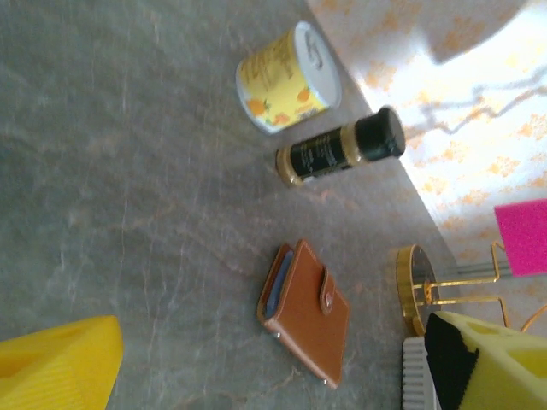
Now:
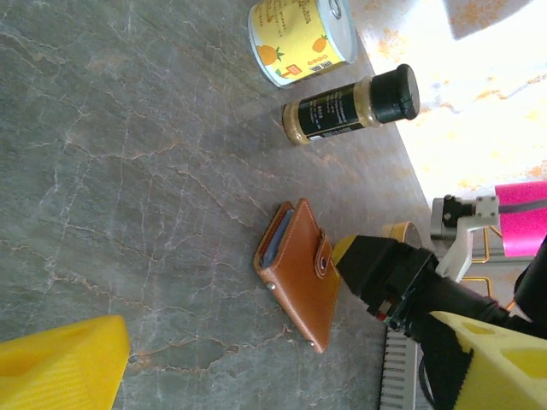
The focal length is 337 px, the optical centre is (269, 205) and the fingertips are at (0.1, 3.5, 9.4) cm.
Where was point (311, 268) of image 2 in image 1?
[316, 306]
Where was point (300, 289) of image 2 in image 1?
[306, 329]
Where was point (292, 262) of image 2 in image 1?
[295, 306]
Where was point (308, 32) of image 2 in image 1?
[291, 85]
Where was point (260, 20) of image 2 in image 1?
[246, 77]
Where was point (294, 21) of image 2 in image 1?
[278, 76]
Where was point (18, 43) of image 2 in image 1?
[25, 141]
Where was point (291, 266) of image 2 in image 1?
[294, 310]
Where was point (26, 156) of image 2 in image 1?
[35, 242]
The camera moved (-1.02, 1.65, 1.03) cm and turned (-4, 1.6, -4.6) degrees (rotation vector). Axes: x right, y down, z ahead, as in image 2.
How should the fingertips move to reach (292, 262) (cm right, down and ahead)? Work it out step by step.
In image 1: (295, 306)
Lens distortion: small
With the camera's turn undone = (295, 306) rotated by (4, -1.6, 4.6) degrees = (278, 282)
Shift in y = 282 − 262 = 20 px
Pixels from centre = 282 − 205 = 77 px
Depth = (focal length × move down − pixels from centre × move ahead) / shift = (337 × 1.65 − 77 × 1.03) / 20 = (556.05 − 79.31) / 20 = 476.74 / 20 = 23.8 cm
Right of the camera = (x − centre x) × depth / focal length = (292 − 269) × 23.8 / 337 = 1.6 cm
Down from the camera = (y − centre y) × depth / focal length = (262 − 205) × 23.8 / 337 = 4.0 cm
From the fingertips = (right, down, depth) − fingertips = (1.6, 4.0, 23.8) − (0.1, 3.5, 9.4) = (1.5, 0.5, 14.4) cm
Between the fingers? no
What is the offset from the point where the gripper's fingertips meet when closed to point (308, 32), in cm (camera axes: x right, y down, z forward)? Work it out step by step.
In image 1: (291, 85)
Lens distortion: small
With the camera's turn undone = (291, 85) rotated by (4, -1.6, 4.6) degrees = (293, 60)
Shift in y = 60 − 32 = 28 px
Pixels from centre = 60 − 205 = -145 px
Depth = (focal length × move down − pixels from centre × move ahead) / shift = (337 × 1.65 − (-145) × 1.03) / 28 = (556.05 − (-149.35)) / 28 = 705.4 / 28 = 25.2 cm
Right of the camera = (x − centre x) × depth / focal length = (308 − 269) × 25.2 / 337 = 2.9 cm
Down from the camera = (y − centre y) × depth / focal length = (32 − 205) × 25.2 / 337 = -12.9 cm
From the fingertips = (right, down, depth) − fingertips = (2.9, -12.9, 25.2) − (0.1, 3.5, 9.4) = (2.8, -16.4, 15.8) cm
Between the fingers? no
